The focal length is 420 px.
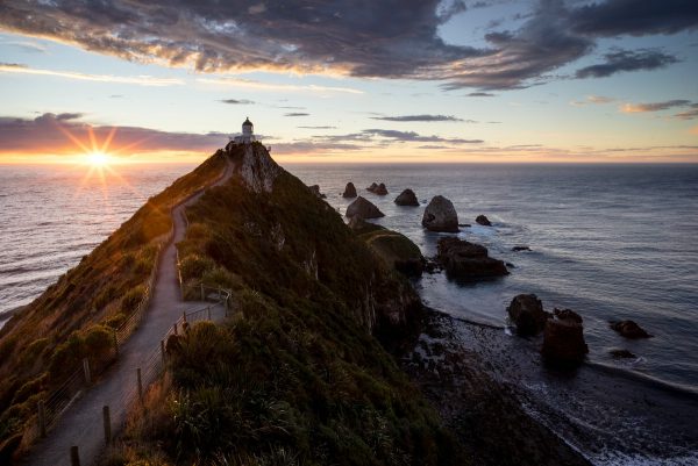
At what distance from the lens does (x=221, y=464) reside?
25.9 feet

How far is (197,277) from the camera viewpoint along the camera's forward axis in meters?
22.0

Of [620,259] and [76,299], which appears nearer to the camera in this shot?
[76,299]

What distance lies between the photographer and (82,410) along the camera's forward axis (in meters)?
10.7

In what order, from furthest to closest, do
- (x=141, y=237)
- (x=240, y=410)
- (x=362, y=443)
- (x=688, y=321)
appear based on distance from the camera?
(x=688, y=321) → (x=141, y=237) → (x=362, y=443) → (x=240, y=410)

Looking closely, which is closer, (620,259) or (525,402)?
(525,402)

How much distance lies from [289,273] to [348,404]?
18.8m

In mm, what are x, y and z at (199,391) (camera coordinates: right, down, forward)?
(-3484, 3687, 9812)

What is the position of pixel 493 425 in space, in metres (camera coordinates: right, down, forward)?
(10.57, 14.10, 30.73)

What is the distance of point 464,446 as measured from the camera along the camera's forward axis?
2845 cm

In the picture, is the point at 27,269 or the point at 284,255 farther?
the point at 27,269

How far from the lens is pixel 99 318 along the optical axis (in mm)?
18297

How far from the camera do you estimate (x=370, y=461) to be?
11.7 m

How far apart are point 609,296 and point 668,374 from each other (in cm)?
1911

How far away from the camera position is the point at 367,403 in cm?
1513

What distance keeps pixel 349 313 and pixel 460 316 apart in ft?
75.0

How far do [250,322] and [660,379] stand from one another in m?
38.7

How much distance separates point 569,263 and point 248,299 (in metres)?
67.7

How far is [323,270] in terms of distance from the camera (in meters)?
45.8

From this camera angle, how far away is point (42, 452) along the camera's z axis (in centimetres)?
923

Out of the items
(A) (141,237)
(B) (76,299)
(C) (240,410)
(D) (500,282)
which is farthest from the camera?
(D) (500,282)

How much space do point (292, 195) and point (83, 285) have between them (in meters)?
32.6

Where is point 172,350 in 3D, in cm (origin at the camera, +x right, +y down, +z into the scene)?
(-510, 340, 1218)
